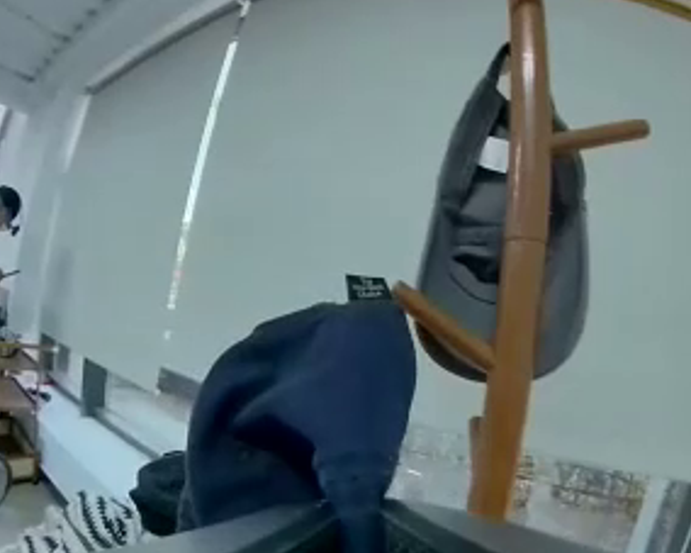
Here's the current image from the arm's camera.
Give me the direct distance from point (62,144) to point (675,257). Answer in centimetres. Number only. 346.0
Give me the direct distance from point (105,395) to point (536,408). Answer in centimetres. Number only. 217.8
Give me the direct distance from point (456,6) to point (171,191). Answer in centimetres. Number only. 130.9
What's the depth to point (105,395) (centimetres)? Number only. 185.2
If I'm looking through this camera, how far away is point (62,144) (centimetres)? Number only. 237.4
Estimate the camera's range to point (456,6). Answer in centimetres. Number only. 101.4
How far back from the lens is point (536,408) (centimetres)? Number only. 70.4
